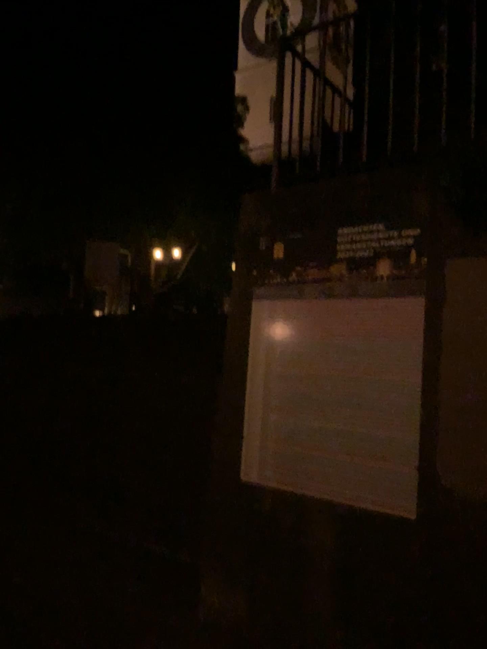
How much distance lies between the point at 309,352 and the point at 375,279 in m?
0.47

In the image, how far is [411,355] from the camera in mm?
2332

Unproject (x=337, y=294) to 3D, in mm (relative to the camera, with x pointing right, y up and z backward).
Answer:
(446, 110, -2566)

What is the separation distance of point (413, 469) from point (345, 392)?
437 millimetres

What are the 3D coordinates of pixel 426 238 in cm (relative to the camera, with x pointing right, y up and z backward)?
(79, 34, -234)

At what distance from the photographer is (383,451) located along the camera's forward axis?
2.37m

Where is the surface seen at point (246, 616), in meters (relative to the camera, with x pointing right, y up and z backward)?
(0.02, -1.49, -2.72)

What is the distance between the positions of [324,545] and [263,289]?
126 cm

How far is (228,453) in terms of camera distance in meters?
2.89

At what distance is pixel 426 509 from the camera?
2.23m

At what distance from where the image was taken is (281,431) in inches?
106

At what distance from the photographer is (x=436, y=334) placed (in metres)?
2.27

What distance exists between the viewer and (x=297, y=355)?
267 cm

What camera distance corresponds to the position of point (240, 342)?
2.89 m

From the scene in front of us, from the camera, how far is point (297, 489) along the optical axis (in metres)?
2.61
